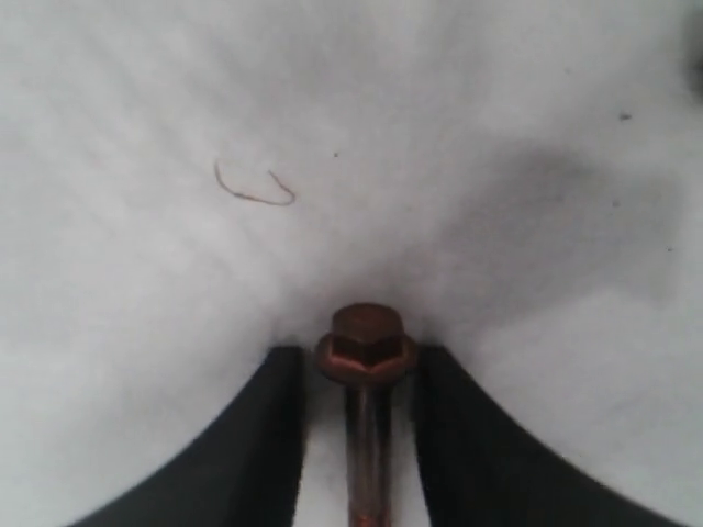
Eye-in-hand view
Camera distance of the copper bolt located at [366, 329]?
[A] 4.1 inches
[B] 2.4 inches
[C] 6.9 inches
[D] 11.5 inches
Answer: [A]
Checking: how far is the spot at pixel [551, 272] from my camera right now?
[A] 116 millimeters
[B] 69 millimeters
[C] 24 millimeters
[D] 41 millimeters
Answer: [A]
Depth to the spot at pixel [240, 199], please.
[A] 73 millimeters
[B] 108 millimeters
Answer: [B]
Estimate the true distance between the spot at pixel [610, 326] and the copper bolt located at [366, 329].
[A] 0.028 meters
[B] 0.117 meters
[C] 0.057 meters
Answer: [C]
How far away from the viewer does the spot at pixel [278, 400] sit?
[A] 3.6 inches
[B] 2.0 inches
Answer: [A]
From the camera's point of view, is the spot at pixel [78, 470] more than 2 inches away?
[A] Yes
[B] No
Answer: [A]
